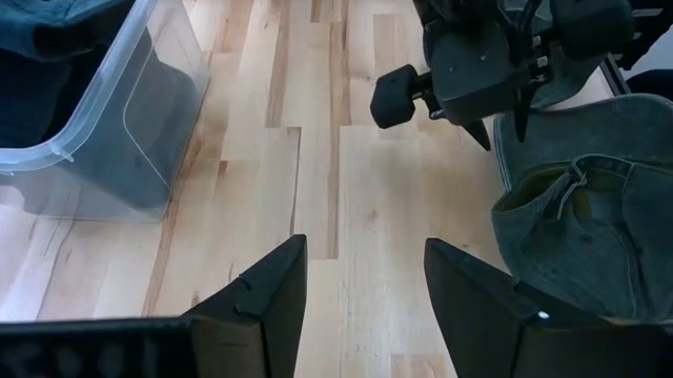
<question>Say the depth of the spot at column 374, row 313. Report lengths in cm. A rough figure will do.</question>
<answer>31cm</answer>
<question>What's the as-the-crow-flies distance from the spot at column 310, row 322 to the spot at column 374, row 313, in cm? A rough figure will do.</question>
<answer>6cm</answer>
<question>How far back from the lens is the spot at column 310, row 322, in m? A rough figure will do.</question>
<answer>0.31m</answer>
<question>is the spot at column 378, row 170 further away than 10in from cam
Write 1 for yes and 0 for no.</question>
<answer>1</answer>
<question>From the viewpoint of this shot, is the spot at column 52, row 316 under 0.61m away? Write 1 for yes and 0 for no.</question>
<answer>1</answer>
